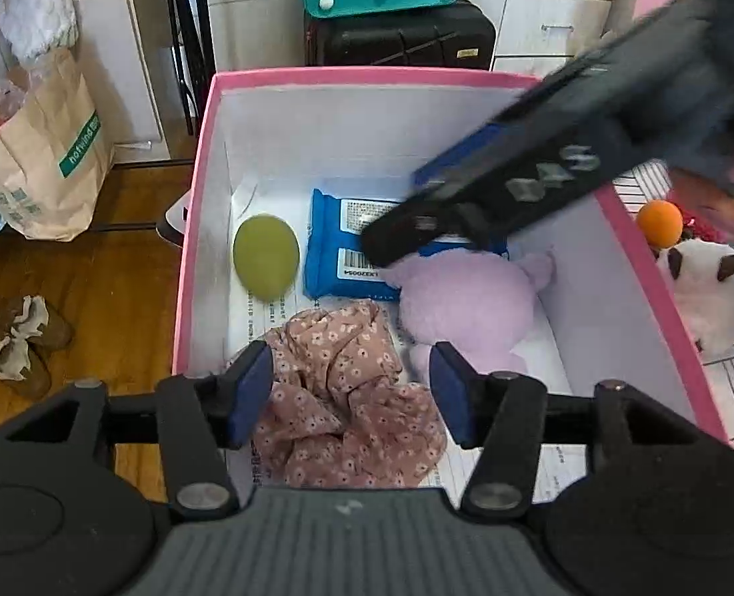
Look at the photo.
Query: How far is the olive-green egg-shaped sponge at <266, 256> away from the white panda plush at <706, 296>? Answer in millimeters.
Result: 276 mm
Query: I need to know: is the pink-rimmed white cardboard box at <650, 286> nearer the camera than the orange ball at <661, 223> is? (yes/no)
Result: Yes
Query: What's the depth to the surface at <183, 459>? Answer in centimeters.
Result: 7.2 cm
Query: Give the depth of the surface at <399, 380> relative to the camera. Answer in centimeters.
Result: 26.7 cm
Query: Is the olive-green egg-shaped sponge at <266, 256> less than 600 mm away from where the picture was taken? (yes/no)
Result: Yes
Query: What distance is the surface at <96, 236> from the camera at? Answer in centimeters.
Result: 111.5 cm
